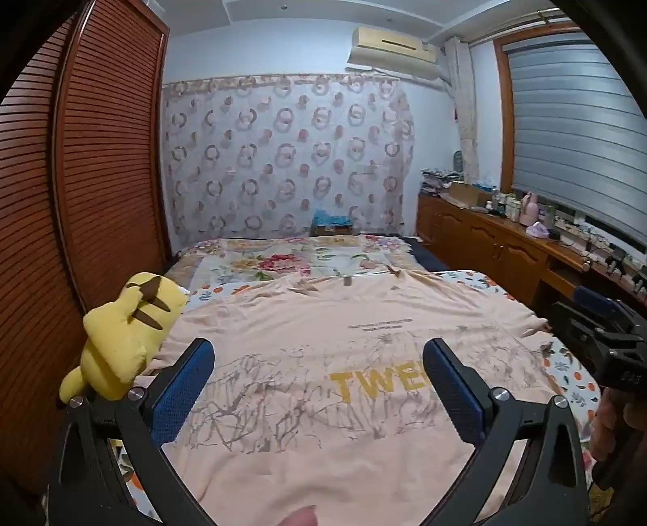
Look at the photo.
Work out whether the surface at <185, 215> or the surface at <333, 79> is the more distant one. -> The surface at <185, 215>.
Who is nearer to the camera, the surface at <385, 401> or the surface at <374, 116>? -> The surface at <385, 401>.
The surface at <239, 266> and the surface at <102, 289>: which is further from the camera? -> The surface at <239, 266>.
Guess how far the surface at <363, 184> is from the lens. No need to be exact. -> 2.0 metres.
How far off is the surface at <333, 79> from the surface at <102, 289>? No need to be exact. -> 2.1 metres.
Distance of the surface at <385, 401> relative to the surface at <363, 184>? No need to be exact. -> 2.0 metres.
